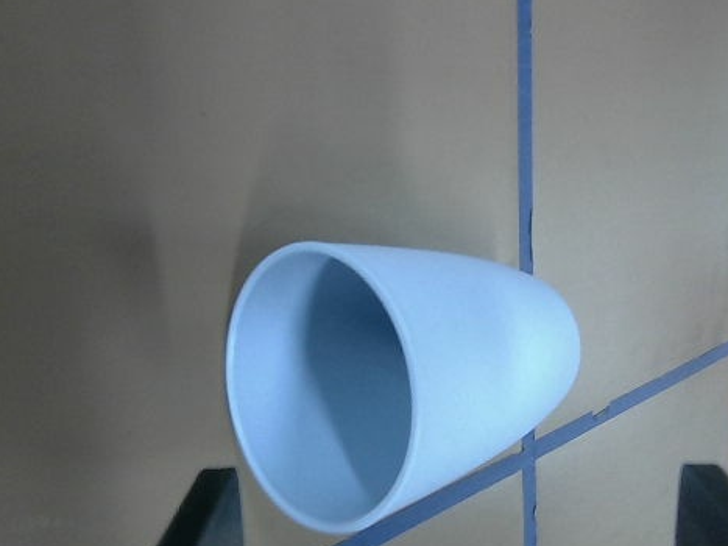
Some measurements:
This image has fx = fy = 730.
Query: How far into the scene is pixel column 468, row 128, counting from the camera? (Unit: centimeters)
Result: around 28.6 centimeters
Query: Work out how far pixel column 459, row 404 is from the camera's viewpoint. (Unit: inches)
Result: around 7.5 inches
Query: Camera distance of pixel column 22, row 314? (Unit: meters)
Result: around 0.189 meters
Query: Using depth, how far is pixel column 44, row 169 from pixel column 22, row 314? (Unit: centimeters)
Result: around 3.7 centimeters
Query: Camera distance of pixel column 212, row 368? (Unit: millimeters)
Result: around 225 millimeters
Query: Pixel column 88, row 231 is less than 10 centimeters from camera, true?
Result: no
